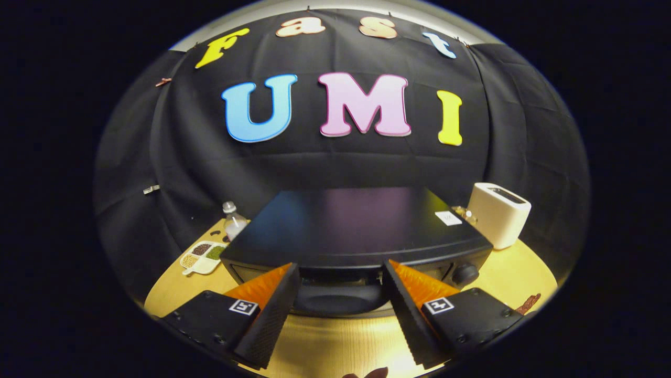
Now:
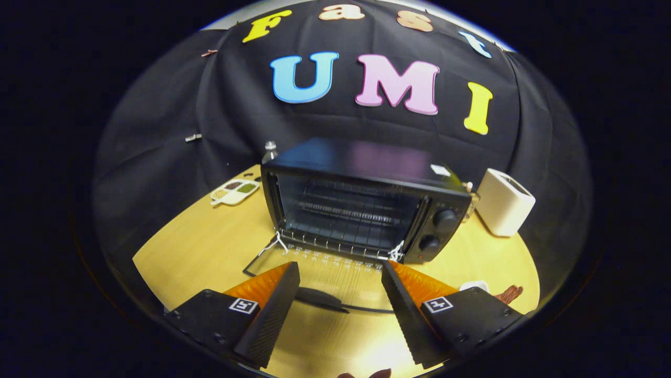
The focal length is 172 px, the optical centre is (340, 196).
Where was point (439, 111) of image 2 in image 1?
[412, 130]
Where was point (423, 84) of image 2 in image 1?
[392, 101]
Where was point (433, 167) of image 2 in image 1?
[439, 215]
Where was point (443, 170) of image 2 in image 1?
[452, 218]
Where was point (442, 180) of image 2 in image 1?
[462, 236]
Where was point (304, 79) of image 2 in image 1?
[260, 111]
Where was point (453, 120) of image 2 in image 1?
[427, 137]
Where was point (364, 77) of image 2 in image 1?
[327, 102]
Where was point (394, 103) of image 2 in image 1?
[364, 129]
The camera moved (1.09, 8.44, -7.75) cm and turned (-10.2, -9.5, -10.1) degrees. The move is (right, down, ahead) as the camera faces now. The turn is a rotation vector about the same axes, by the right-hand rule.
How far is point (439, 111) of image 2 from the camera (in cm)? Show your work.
In image 1: (412, 130)
Lens distortion: too large to triangulate
Depth by eye ≈ 56.8 cm
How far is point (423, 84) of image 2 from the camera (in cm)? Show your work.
In image 1: (392, 101)
Lens distortion: too large to triangulate
Depth by eye ≈ 51.2 cm
